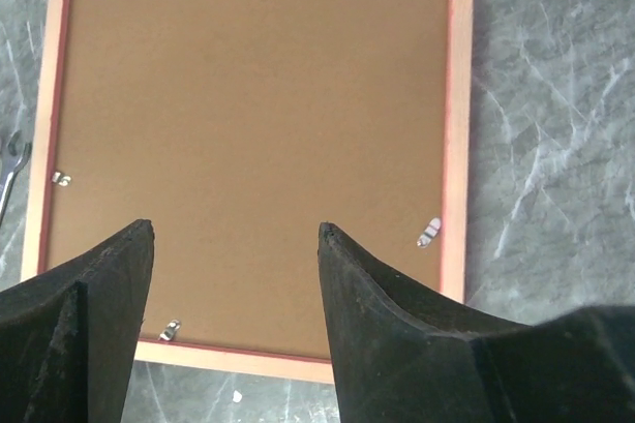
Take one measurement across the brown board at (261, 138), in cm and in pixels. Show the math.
Real span ≈ 34.4 cm
Endpoints: (57, 133), (443, 143)
Apparent span = √((443 − 57)² + (143 − 133)²) = 386 px
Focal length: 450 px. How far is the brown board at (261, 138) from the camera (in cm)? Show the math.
Depth = focal length × real span / apparent span = 450 × 34.4 / 386 = 40.1 cm
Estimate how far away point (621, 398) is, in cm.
3.1
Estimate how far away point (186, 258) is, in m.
0.39
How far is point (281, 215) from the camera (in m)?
0.36
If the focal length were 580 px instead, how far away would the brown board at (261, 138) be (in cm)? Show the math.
Depth = focal length × real span / apparent span = 580 × 34.4 / 386 = 51.7 cm
